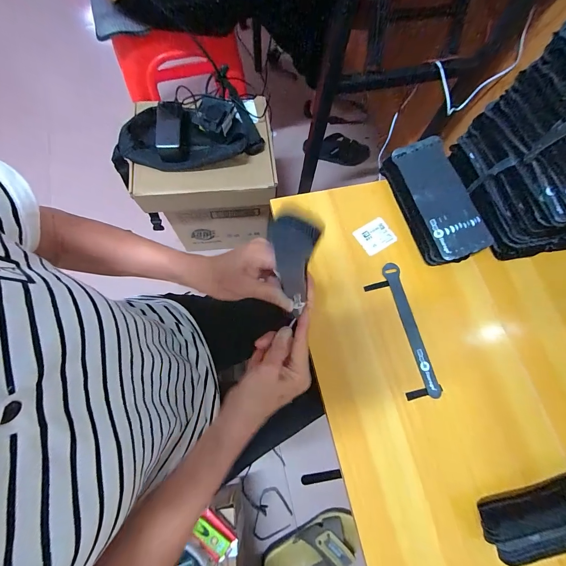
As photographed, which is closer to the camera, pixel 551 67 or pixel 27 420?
pixel 27 420

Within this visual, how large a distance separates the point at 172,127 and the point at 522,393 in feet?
2.767

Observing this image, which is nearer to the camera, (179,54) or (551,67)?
(551,67)

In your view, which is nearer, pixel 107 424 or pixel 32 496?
pixel 32 496

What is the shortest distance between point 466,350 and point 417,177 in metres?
0.288

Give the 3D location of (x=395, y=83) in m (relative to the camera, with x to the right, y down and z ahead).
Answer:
(0.372, -0.658, 0.939)

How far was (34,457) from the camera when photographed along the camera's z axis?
16.6 centimetres

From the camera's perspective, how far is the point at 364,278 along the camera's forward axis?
0.445 metres

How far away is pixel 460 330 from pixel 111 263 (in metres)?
0.502

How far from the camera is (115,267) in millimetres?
326

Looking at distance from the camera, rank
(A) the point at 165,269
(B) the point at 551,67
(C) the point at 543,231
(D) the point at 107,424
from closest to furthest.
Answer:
(D) the point at 107,424 < (A) the point at 165,269 < (B) the point at 551,67 < (C) the point at 543,231

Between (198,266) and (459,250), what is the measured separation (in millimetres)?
371

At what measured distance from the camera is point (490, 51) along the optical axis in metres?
0.642

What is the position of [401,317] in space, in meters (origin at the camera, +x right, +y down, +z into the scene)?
(0.179, 0.052, 0.430)

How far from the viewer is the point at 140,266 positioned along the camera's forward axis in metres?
0.311

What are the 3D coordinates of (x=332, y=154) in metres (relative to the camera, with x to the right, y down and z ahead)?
(0.206, -0.531, 1.175)

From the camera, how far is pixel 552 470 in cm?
37.9

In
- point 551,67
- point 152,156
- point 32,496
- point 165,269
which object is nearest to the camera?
point 32,496

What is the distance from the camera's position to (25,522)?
15.4cm

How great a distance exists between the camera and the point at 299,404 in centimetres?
48.0

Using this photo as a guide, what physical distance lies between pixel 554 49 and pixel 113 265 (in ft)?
1.851

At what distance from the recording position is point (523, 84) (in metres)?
0.368

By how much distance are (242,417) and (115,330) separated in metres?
0.144
